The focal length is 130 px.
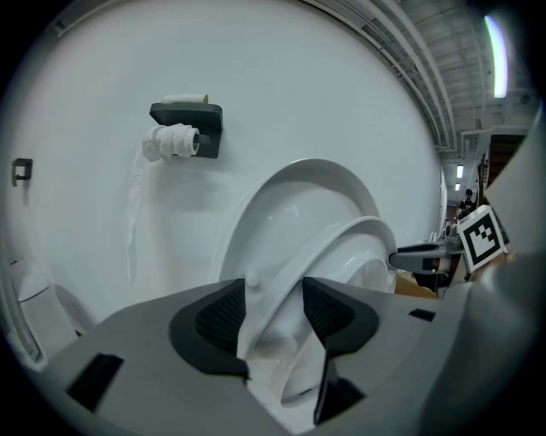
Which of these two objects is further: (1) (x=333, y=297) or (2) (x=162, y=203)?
(2) (x=162, y=203)

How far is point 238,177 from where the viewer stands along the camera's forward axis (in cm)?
32.2

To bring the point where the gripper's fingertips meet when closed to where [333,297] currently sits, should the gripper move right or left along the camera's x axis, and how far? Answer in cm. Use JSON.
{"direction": "right", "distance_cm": 2.4}

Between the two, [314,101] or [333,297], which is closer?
[333,297]

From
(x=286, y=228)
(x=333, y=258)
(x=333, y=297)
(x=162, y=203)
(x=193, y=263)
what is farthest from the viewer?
(x=193, y=263)

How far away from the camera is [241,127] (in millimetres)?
302

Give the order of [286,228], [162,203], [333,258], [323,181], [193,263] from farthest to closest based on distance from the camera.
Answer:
[193,263]
[162,203]
[323,181]
[286,228]
[333,258]

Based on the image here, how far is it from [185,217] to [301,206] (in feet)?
0.945

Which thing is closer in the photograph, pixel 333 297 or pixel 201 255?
pixel 333 297

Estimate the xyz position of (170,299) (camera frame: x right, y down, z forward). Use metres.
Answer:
(-0.055, 0.043, 0.050)

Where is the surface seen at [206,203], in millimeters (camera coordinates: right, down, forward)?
(-173, -39, 305)

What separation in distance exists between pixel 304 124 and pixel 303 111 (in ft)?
0.161

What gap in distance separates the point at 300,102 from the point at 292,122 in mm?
96

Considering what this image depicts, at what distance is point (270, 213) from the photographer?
0.516 feet

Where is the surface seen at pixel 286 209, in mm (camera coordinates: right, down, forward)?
(16, -11, 168)

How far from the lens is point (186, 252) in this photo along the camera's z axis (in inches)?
11.92

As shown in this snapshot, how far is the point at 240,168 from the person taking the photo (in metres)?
0.320

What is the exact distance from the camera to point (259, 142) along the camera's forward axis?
0.325 m

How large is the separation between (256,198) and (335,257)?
97 millimetres

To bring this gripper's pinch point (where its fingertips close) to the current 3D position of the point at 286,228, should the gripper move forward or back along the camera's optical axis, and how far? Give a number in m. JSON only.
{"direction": "forward", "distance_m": 0.058}

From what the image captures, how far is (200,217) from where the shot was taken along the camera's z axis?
0.999 feet

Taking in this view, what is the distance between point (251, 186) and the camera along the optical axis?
13.21 inches

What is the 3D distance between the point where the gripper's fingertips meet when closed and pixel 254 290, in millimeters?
59

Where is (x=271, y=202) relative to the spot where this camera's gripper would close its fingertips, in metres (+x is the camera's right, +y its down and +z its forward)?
(-0.011, -0.073, 0.046)

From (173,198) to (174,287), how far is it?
0.261 metres

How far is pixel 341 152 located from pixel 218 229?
0.500m

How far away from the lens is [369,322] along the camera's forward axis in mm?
36
